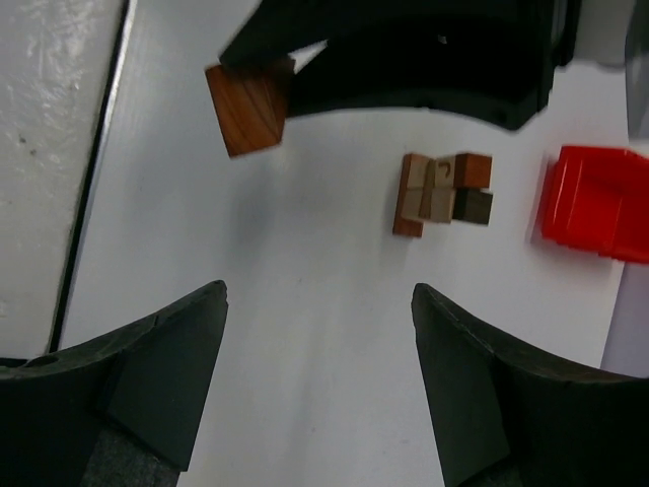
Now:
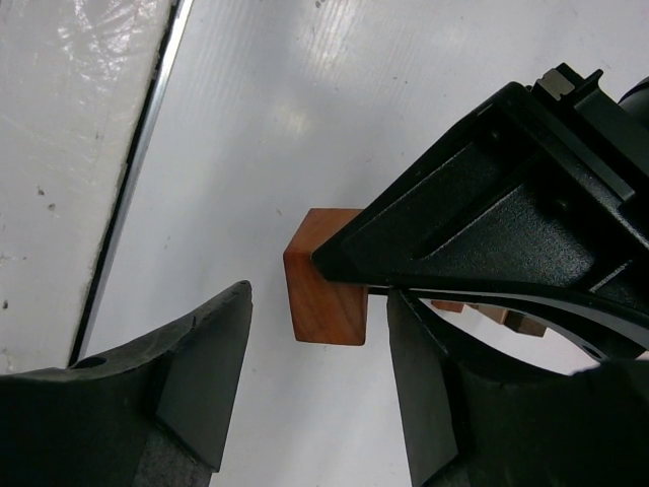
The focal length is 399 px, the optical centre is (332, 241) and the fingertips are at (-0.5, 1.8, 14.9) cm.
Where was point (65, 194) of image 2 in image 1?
[45, 141]
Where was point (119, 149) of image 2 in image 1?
[91, 99]
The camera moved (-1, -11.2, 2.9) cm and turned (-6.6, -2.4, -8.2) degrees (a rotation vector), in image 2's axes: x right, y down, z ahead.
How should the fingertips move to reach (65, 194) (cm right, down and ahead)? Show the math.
Same point in image 1: (45, 141)
Lens distortion: small
With the camera's turn undone = (45, 141) rotated by (6.6, 2.4, 8.2) degrees = (79, 54)
Shift in y = 54 - 194 = -140 px
Pixels from centre = 54 - 241 = -187 px
Depth = (focal length * move down - pixels from centre * move ahead) / shift = (399 * (-11.2) - (-187) * 2.9) / (-140) = (-4468.8 - (-542.3)) / (-140) = -3926.5 / (-140) = 28.0 cm
Right of the camera: about -19.0 cm
Down from the camera: about -3.4 cm
From the fingertips = (right, down, depth) - fingertips = (-19.0, -3.4, 28.0) - (-0.5, 1.8, 14.9) = (-18.5, -5.2, 13.1) cm
Would the fingertips close on that exact spot? no
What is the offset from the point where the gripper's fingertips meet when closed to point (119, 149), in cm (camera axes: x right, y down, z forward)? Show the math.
Same point in image 1: (91, 99)
Lens distortion: small
With the camera's turn undone = (91, 99) rotated by (6.6, 2.4, 8.2) degrees = (127, 15)
Shift in y = 15 - 149 = -134 px
Pixels from centre = 15 - 241 = -226 px
Depth = (focal length * move down - pixels from centre * move ahead) / shift = (399 * (-11.2) - (-226) * 2.9) / (-134) = (-4468.8 - (-655.4)) / (-134) = -3813.4 / (-134) = 28.5 cm
Right of the camera: about -15.4 cm
Down from the camera: about -6.6 cm
From the fingertips = (right, down, depth) - fingertips = (-15.4, -6.6, 28.5) - (-0.5, 1.8, 14.9) = (-14.9, -8.4, 13.6) cm
Would the fingertips close on that exact spot? no
